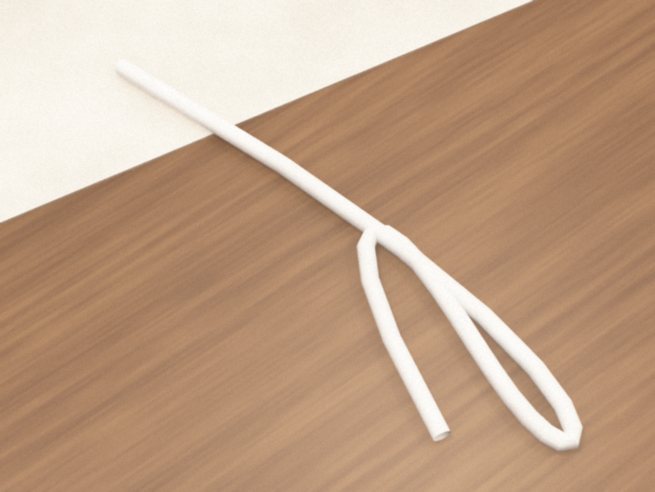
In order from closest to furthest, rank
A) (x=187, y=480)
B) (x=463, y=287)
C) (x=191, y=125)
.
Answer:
(x=187, y=480) < (x=463, y=287) < (x=191, y=125)

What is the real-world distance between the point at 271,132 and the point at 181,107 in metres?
0.03

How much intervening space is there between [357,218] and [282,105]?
46 mm

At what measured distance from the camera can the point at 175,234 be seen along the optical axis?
365 mm

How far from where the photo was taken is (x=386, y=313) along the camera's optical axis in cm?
34.7

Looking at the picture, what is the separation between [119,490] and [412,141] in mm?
127

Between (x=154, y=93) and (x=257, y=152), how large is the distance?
0.118 ft

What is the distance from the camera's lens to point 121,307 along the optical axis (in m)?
0.35

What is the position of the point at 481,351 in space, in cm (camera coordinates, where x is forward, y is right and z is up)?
(34.3, 3.9, -2.7)

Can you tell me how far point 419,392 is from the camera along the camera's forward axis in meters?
0.34

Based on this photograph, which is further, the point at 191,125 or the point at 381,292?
the point at 191,125

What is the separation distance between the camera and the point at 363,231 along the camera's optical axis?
0.36 m

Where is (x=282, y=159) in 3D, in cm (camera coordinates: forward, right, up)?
(37.0, -1.2, 2.4)

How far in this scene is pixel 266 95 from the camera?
38.7 cm

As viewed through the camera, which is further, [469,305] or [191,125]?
[191,125]

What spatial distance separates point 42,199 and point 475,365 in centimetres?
12.5

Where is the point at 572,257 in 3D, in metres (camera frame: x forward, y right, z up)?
(0.363, 0.066, -0.003)

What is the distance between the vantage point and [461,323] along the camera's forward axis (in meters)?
0.35

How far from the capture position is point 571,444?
13.04 inches

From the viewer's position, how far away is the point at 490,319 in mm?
347

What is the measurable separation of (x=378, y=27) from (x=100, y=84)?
83mm

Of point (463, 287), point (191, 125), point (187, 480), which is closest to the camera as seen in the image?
point (187, 480)
